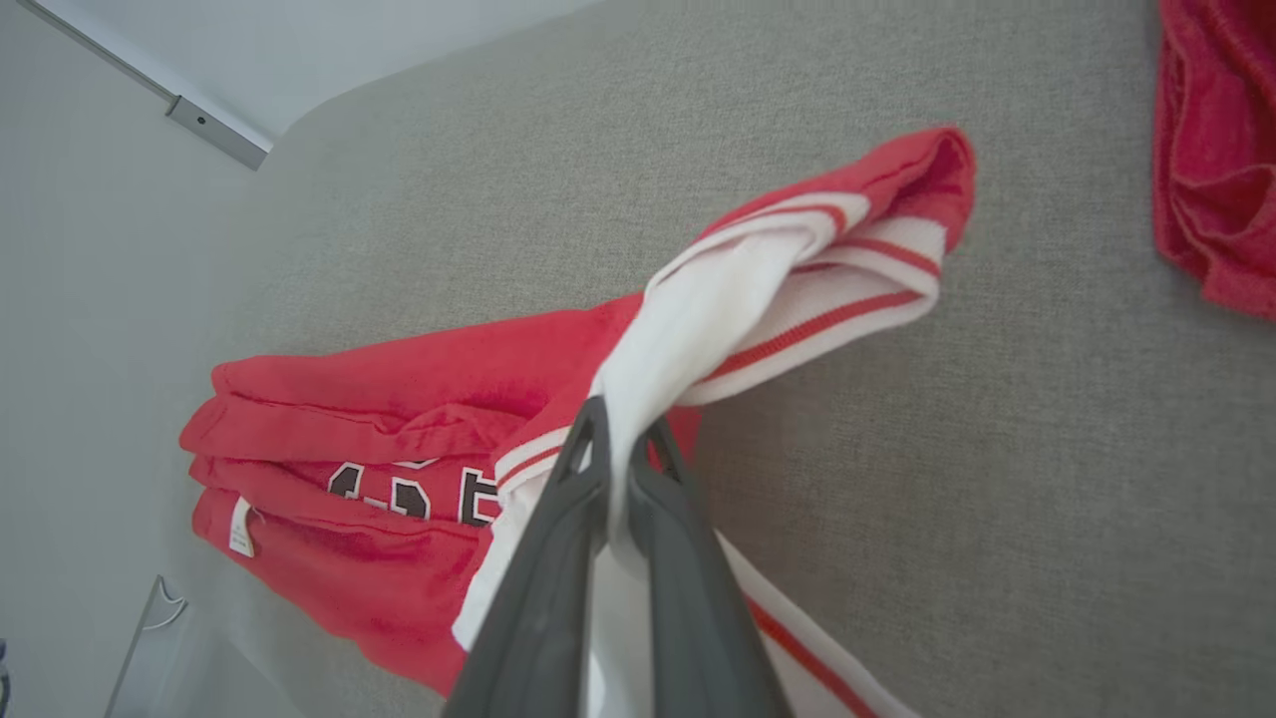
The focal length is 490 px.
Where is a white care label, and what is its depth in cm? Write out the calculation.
Pixel: (241, 541)
Endpoints: (241, 497), (241, 553)
Span in the image = 553 − 497 = 56 px
Real span ≈ 3.0 cm
Depth = focal length × real span ÷ span in the image = 490 × 3.0 ÷ 56 = 26.2 cm
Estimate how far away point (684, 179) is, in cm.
20.7
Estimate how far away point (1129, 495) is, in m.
0.116
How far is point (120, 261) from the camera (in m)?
0.716
